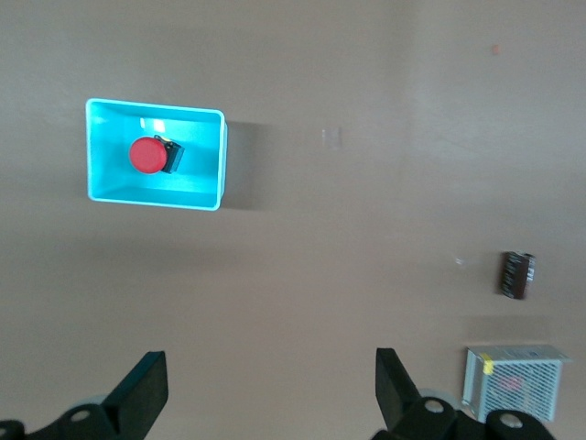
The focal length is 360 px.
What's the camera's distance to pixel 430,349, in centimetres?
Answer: Its depth is about 51.8 centimetres.
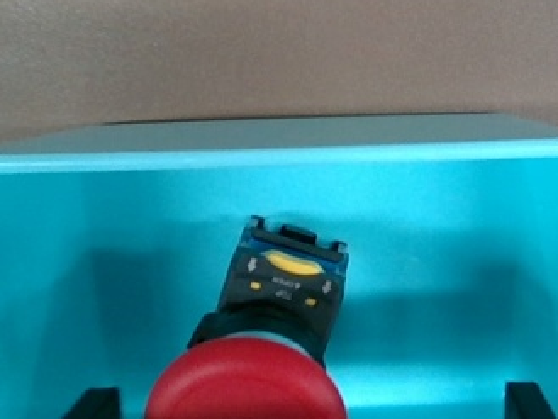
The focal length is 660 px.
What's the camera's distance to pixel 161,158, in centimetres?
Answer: Its depth is about 12.3 centimetres.
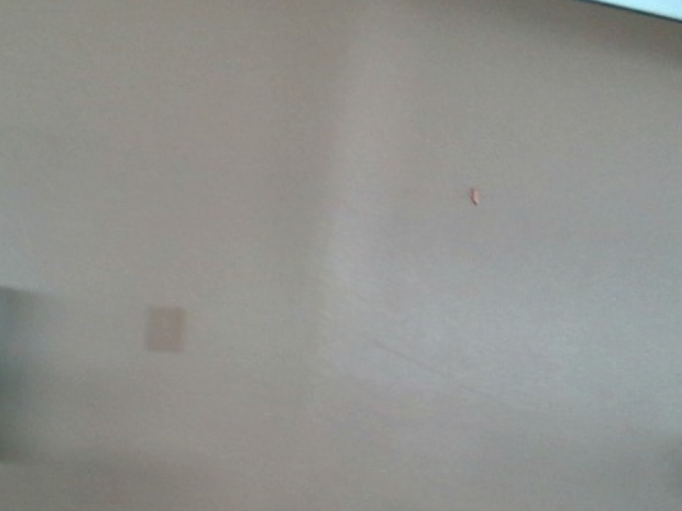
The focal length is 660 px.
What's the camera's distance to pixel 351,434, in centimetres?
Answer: Its depth is about 43.6 centimetres.
